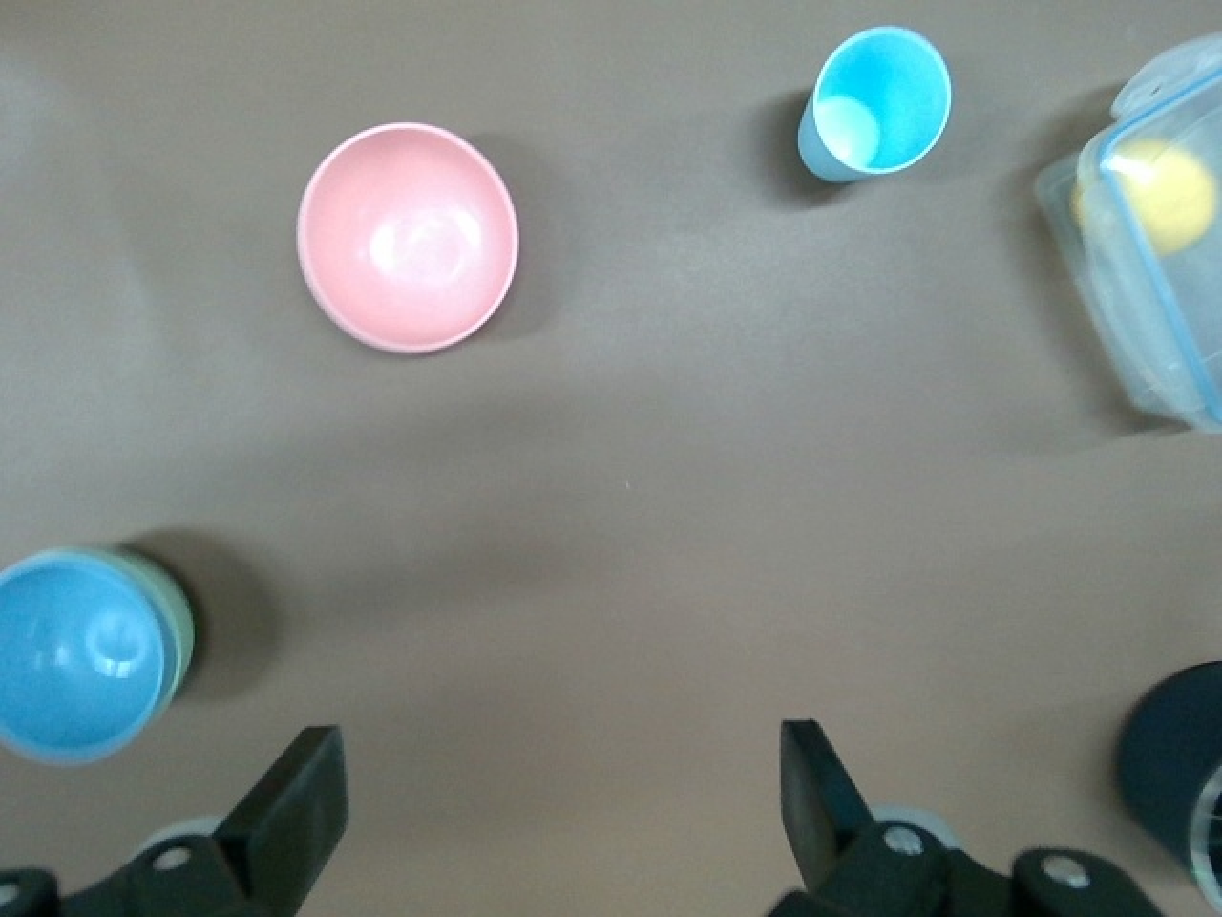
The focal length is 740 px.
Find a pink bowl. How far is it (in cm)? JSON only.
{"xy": [409, 237], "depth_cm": 48.7}
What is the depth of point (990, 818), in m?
0.568
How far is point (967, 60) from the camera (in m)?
0.478
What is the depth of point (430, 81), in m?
0.479
